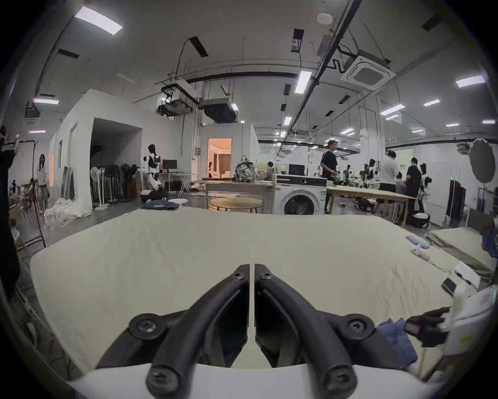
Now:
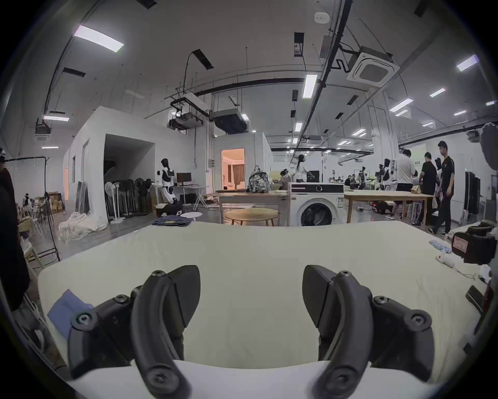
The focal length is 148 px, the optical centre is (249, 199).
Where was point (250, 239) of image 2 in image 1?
[237, 224]
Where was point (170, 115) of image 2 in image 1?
[160, 100]
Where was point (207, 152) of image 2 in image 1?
[194, 140]
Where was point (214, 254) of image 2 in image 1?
[203, 235]
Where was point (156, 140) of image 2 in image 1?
[144, 126]
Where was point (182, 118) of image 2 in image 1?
[171, 105]
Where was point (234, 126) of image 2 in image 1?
[224, 116]
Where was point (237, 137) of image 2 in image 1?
[225, 126]
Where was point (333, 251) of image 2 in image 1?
[314, 237]
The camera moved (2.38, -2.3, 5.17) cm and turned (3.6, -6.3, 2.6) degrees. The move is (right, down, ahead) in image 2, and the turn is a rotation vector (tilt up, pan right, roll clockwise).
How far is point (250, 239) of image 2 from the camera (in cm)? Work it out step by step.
Same point in image 1: (237, 224)
Lens distortion: small
With the camera's turn undone = (237, 224) rotated by (-3.6, 6.3, -2.6) degrees = (255, 234)
Disparity in x = 255 − 250 = 5 px, too small to triangulate
Estimated depth ≈ 78.7 cm
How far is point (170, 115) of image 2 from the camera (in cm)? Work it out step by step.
Same point in image 1: (160, 100)
Lens distortion: too large to triangulate
Estimated depth ≈ 515.1 cm
